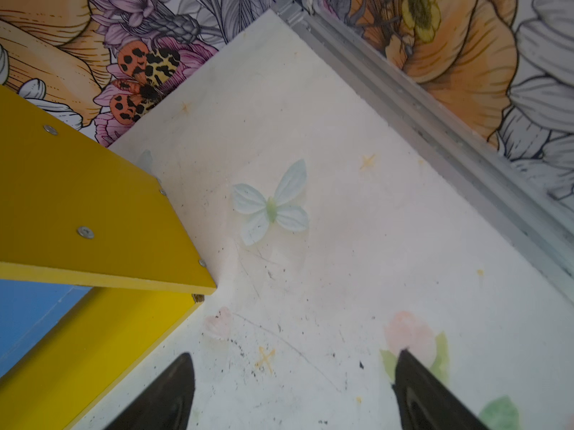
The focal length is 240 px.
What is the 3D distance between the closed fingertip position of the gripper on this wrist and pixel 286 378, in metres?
0.169

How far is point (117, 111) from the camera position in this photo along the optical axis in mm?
434

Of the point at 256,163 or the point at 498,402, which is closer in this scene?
the point at 498,402

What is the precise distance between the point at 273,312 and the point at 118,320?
0.675 feet

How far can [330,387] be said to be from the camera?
0.709 ft

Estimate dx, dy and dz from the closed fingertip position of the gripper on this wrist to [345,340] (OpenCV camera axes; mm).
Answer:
(55, 59, 133)

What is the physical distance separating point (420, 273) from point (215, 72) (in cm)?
40.2

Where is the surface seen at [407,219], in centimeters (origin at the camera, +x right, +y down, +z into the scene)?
(12.2, 0.5, 24.0)

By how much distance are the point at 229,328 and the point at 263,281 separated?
0.199 feet

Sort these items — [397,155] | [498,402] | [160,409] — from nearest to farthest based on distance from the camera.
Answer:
1. [160,409]
2. [498,402]
3. [397,155]

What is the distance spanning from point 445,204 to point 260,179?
0.683ft

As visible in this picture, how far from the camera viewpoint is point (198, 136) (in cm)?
37.2

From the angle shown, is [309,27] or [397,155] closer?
[397,155]

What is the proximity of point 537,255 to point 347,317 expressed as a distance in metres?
0.172

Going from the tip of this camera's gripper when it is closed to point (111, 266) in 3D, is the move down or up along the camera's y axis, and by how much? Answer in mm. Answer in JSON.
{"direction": "up", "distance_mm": 21}

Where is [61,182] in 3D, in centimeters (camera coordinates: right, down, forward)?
(-17.5, -2.3, 19.5)

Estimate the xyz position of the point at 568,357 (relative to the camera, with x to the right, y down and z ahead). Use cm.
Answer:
(21.6, 10.2, 17.2)

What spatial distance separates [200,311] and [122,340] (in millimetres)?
106

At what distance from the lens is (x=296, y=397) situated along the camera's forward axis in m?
0.222

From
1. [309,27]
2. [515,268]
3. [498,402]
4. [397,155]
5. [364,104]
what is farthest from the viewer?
[309,27]

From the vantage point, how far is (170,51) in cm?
41.1

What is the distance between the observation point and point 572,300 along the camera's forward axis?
0.598 feet

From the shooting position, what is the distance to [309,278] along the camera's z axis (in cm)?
25.4

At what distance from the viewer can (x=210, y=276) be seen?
28.8 cm

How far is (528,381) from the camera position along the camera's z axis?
0.175 meters

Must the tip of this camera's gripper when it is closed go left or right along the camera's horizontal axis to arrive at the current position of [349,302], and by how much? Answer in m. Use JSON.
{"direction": "right", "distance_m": 0.061}

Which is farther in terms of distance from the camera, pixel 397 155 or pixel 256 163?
pixel 256 163
